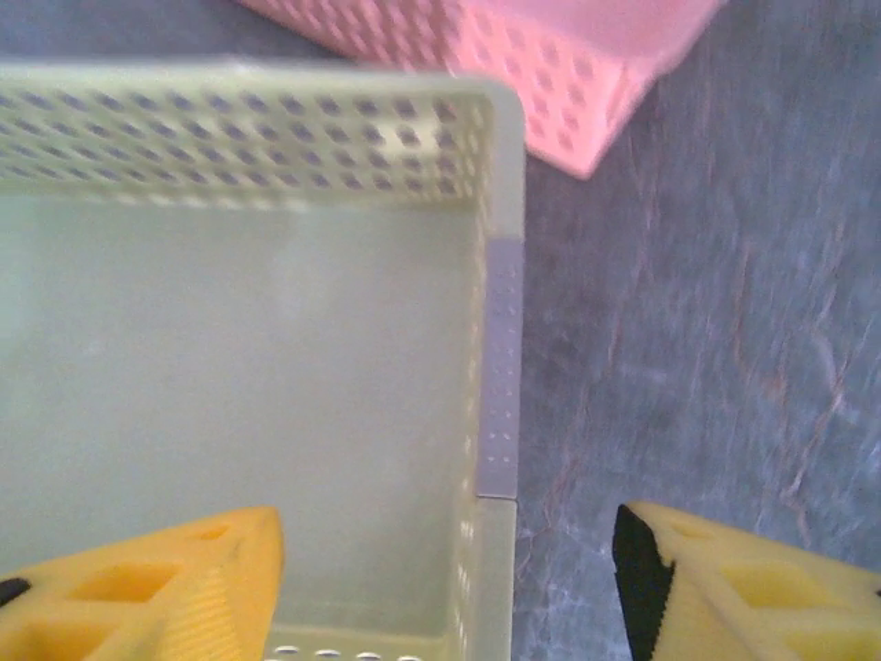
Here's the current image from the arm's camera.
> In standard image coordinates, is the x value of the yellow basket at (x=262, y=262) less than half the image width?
yes
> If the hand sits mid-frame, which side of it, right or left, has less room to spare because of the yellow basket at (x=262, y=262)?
left
